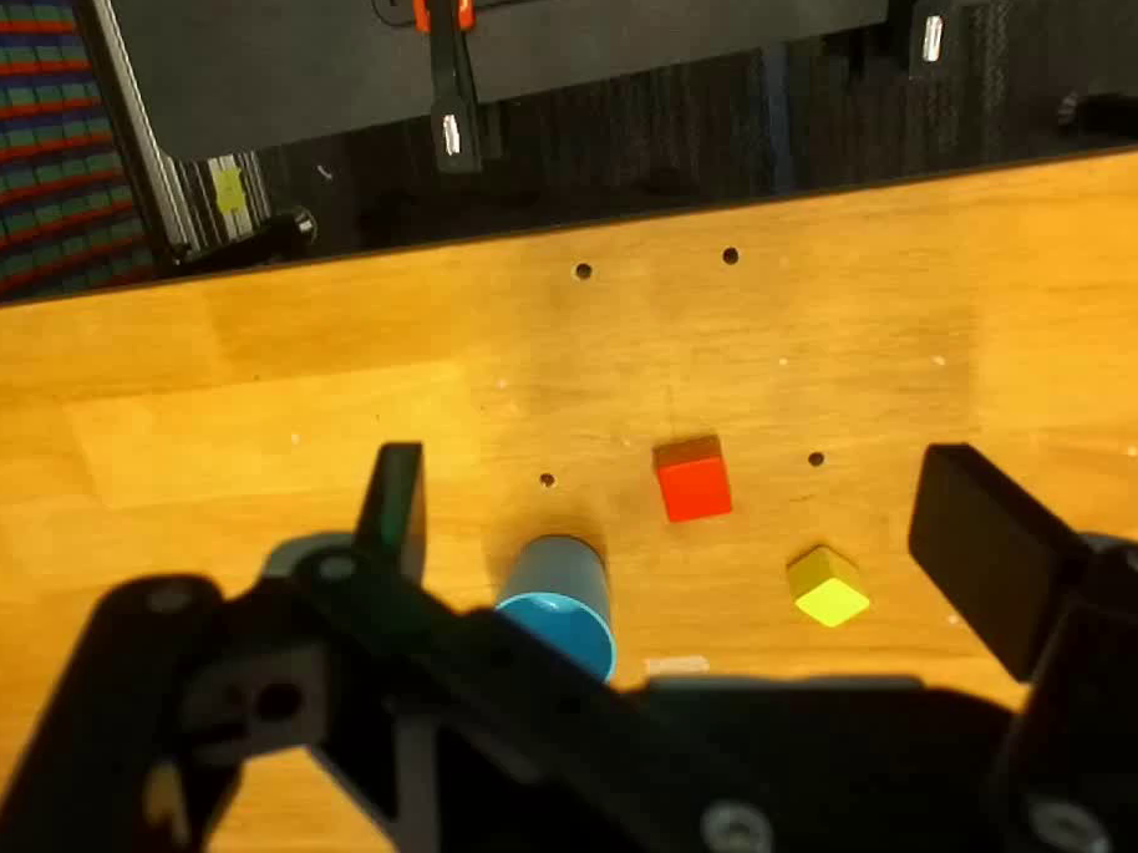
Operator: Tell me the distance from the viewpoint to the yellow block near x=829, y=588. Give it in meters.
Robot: 0.532 metres
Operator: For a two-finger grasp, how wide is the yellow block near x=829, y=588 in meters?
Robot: 0.041 metres
